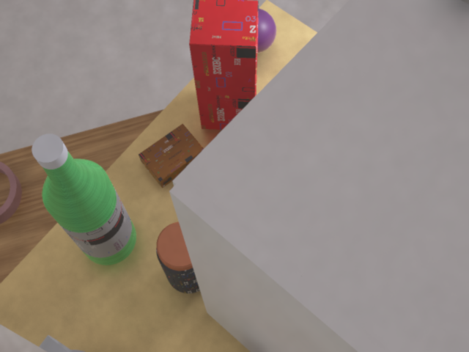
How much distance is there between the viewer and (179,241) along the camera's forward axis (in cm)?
77.4

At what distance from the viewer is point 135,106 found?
1.904 m

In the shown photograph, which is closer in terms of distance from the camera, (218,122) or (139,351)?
(139,351)

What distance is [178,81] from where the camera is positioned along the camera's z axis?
76.05 inches

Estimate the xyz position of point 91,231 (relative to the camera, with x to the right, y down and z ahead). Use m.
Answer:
(-0.163, 0.063, 0.764)

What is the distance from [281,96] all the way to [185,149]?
46.7 cm

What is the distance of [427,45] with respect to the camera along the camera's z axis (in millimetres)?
493

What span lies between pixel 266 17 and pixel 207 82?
0.185 meters

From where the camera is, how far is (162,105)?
1.904 metres

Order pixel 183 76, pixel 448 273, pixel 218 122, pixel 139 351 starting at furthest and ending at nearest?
pixel 183 76 > pixel 218 122 > pixel 139 351 > pixel 448 273

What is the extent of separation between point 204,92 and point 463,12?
0.424 metres

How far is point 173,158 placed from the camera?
0.930m

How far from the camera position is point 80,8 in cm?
203.1

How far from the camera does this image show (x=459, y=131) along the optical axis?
0.467m

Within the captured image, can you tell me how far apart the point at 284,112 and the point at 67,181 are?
29.5cm

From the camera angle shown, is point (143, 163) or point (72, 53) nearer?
point (143, 163)

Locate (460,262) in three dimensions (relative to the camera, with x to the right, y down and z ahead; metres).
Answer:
(0.146, 0.056, 0.433)
